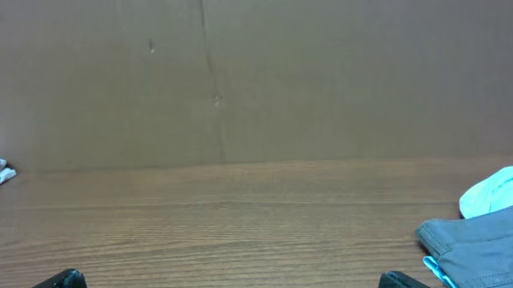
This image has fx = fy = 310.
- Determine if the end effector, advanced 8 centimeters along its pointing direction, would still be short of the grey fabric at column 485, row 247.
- Yes.
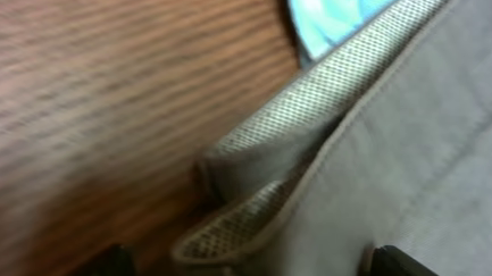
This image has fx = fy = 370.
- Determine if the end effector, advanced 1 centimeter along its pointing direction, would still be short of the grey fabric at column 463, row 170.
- Yes.
